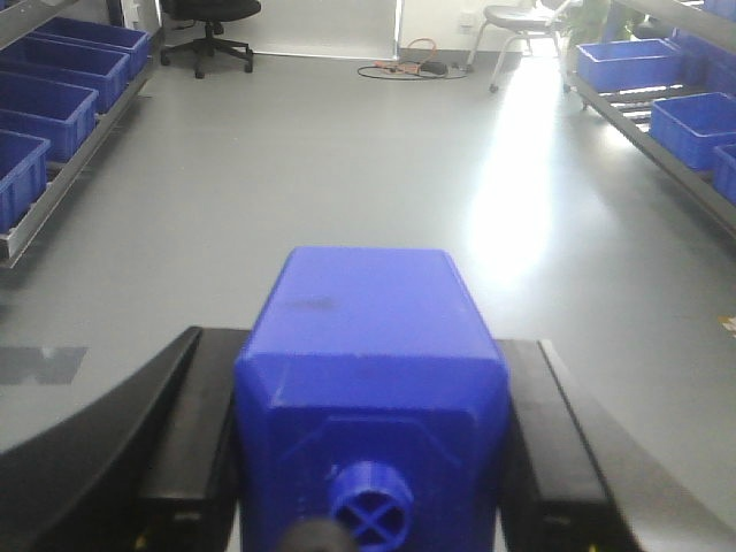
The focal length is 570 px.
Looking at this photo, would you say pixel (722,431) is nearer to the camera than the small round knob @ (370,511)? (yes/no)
No.
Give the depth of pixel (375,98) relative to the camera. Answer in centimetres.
About 335.7 cm.
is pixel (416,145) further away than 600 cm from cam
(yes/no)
No.
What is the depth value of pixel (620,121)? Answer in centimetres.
About 268.2 cm.
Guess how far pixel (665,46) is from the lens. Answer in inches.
About 118.0 in.
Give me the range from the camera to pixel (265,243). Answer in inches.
About 79.0 in.
